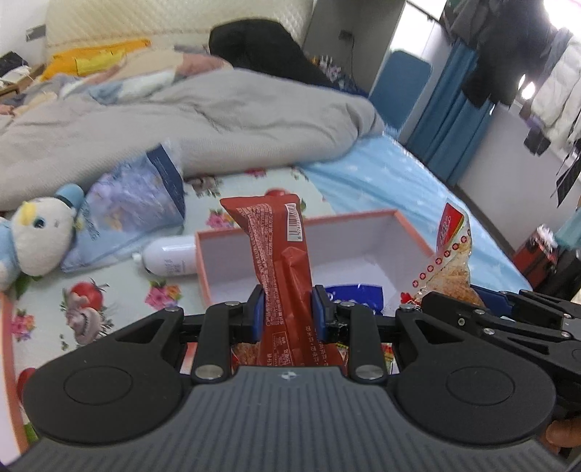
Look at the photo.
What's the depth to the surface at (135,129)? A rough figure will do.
~20 inches

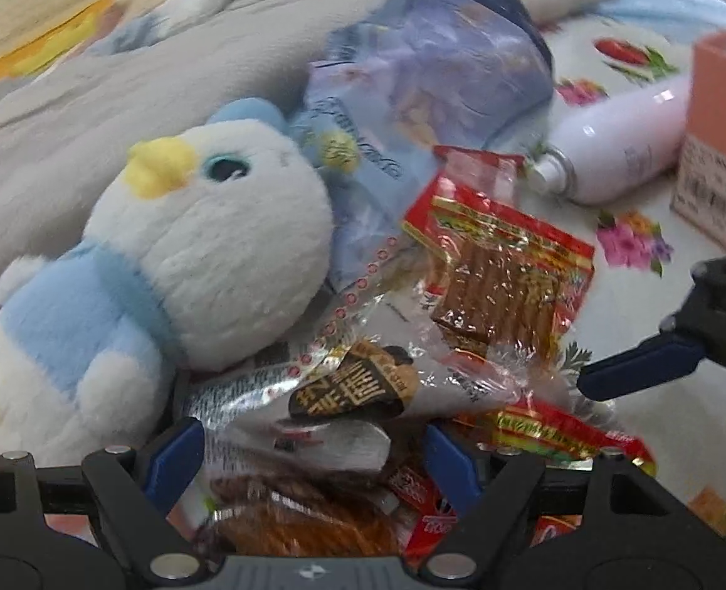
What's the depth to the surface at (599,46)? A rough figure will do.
~16 inches

